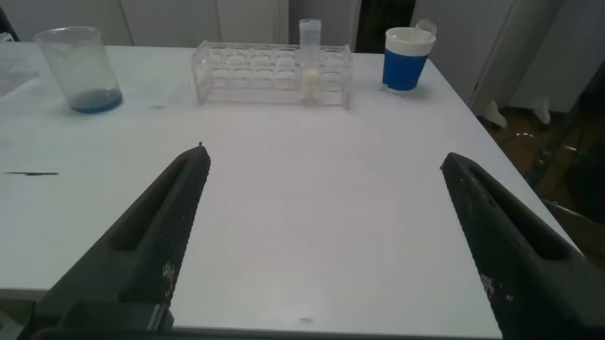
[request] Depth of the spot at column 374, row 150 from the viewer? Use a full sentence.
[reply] Judging by eye, the spot at column 374, row 150 is 40.2 cm from the camera.
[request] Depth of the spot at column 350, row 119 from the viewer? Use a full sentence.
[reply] Judging by eye, the spot at column 350, row 119 is 45.8 cm from the camera.
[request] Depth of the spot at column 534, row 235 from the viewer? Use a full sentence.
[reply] Judging by eye, the spot at column 534, row 235 is 8.1 cm from the camera.
